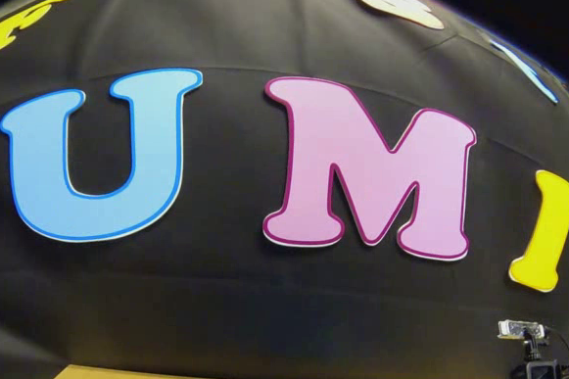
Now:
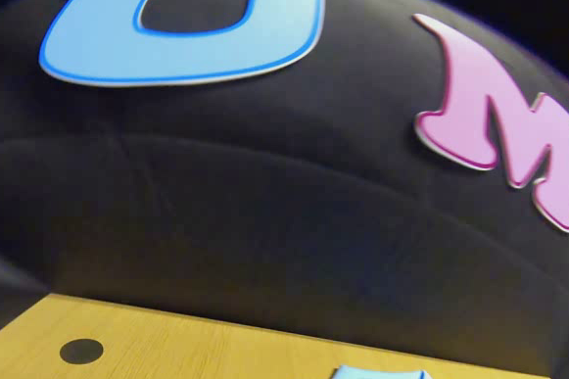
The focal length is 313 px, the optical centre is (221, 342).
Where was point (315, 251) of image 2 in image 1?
[225, 328]
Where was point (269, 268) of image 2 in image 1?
[200, 342]
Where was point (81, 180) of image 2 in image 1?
[74, 300]
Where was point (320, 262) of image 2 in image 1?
[231, 335]
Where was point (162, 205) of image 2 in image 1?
[124, 313]
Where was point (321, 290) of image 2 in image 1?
[239, 351]
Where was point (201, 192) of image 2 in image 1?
[144, 303]
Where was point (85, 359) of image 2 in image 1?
out of view
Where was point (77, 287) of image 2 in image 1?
[87, 360]
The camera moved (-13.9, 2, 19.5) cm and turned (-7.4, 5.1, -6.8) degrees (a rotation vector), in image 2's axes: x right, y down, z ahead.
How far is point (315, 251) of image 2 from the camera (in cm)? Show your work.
Match in image 1: (225, 328)
Lens distortion: too large to triangulate
Depth ~ 32.7 cm
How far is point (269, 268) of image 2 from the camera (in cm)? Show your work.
Match in image 1: (200, 342)
Lens distortion: too large to triangulate
Depth ~ 35.6 cm
